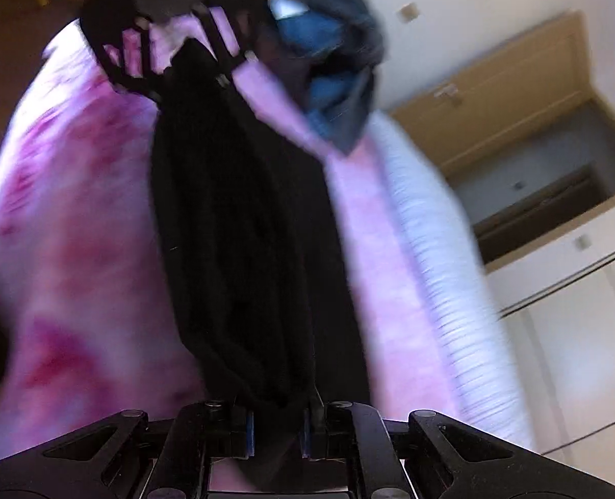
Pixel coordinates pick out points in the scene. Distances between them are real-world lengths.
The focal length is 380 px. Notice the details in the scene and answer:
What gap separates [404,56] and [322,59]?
1.378m

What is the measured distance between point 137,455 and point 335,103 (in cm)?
82.4

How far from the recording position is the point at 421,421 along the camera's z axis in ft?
0.268

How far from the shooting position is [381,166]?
1.110 meters

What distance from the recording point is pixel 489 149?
2355 mm

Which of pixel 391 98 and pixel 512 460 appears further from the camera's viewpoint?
pixel 391 98

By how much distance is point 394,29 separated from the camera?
5.519 ft

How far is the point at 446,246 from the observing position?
3.146 feet

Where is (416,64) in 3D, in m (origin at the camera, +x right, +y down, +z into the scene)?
(0.620, -1.043, 1.888)

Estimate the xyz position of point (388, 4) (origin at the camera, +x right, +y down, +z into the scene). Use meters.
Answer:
(0.417, -1.207, 1.548)

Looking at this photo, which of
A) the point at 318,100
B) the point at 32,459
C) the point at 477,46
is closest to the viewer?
the point at 32,459

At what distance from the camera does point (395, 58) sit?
1834 millimetres

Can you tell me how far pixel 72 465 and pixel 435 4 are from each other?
2134 millimetres

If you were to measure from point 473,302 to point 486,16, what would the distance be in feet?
5.722

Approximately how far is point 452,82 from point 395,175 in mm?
1253

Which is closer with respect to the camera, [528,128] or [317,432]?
[317,432]

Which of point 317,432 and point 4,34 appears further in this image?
point 4,34

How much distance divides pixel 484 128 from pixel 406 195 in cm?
160.9

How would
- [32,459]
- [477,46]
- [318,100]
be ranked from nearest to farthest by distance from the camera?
[32,459], [318,100], [477,46]

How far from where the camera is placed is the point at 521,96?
201.4cm

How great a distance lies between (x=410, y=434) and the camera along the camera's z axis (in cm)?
8.2

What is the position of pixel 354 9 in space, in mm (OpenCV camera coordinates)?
(103, -481, 647)

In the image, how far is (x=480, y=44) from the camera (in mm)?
1804
